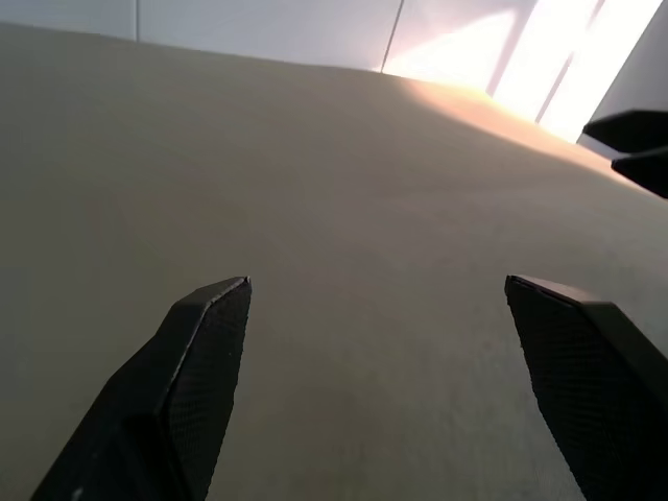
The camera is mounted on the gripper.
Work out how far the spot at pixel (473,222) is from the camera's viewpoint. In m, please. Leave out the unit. 0.328
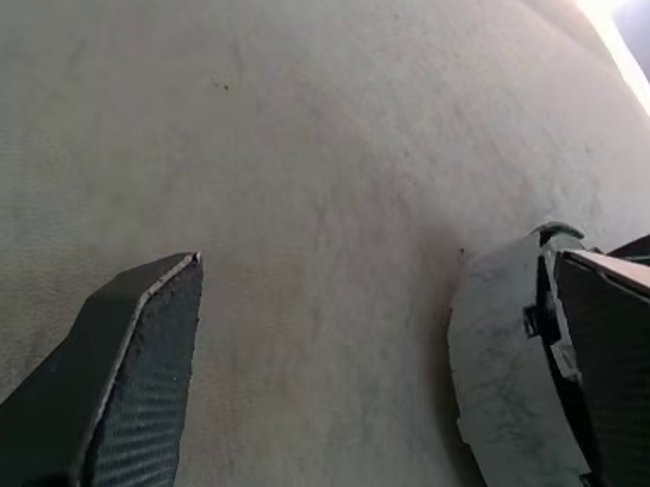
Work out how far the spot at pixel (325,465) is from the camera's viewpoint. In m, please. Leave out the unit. 0.119
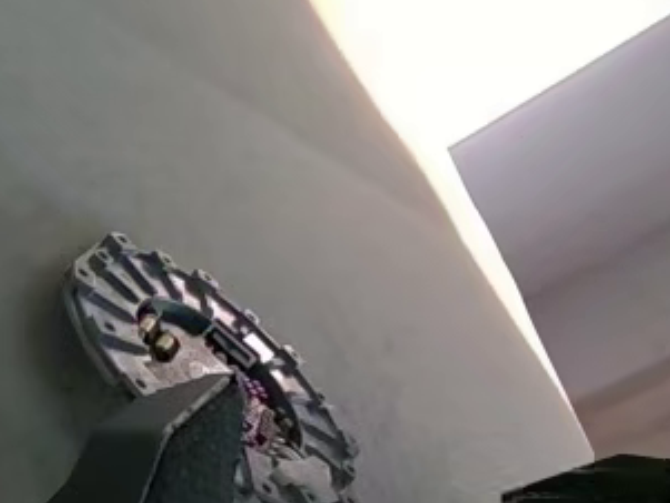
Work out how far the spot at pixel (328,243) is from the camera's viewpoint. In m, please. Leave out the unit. 0.409
